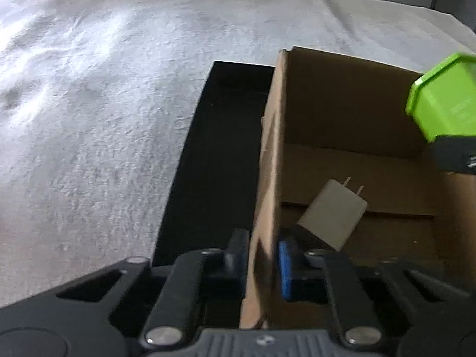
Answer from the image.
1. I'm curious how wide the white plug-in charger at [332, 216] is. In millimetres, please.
I'd estimate 33 mm.
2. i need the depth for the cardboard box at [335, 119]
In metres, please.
It's 0.264 m away.
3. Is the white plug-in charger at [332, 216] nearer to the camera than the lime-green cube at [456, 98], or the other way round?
The nearer one is the lime-green cube.
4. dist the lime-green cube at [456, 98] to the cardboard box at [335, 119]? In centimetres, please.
12.9 cm
